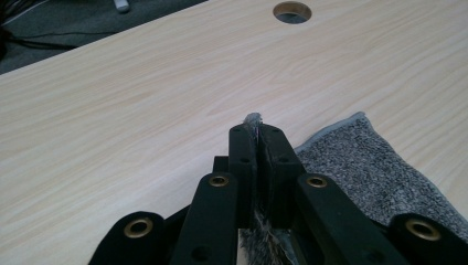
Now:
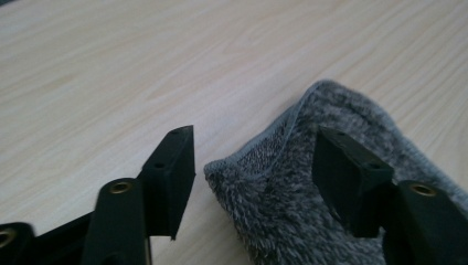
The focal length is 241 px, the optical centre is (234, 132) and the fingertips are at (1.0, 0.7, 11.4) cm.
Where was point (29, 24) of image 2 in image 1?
[120, 53]
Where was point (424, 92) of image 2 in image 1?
[445, 127]
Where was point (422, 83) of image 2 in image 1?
[443, 120]
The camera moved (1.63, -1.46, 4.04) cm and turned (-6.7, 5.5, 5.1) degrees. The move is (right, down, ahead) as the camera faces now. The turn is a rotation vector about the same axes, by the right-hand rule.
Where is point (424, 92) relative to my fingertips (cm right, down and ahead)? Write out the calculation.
In image 1: (445, 127)
Lens distortion: small
Without the rotation = (445, 127) rotated by (6.7, -5.5, -5.1) degrees = (407, 83)
Parallax in x = 407 - 424 = -17 px
Pixels from centre = 407 - 234 = 173 px
Depth = (focal length · move right - pixels from centre · move ahead) / parallax = (241 · 1.63 - 173 · 4.04) / (-17) = (392.83 - 698.92) / (-17) = -306.09 / (-17) = 18.0 cm
Right of the camera ≈ 14.4 cm
Down from the camera ≈ -3.1 cm
Offset = (right, down, depth) - fingertips = (14.4, -3.1, 18.0) - (1.0, 0.7, 11.4) = (13.4, -3.8, 6.6) cm
If I closed now, would that point be between the fingertips? no
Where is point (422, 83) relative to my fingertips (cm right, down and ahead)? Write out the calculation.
In image 1: (443, 120)
Lens distortion: small
Without the rotation = (443, 120) rotated by (6.7, -5.5, -5.1) degrees = (406, 77)
Parallax in x = 406 - 422 = -16 px
Pixels from centre = 406 - 234 = 172 px
Depth = (focal length · move right - pixels from centre · move ahead) / parallax = (241 · 1.63 - 172 · 4.04) / (-16) = (392.83 - 694.88) / (-16) = -302.05 / (-16) = 18.9 cm
Right of the camera ≈ 15.0 cm
Down from the camera ≈ -3.9 cm
Offset = (right, down, depth) - fingertips = (15.0, -3.9, 18.9) - (1.0, 0.7, 11.4) = (14.0, -4.6, 7.5) cm
If I closed now, would that point be between the fingertips? no
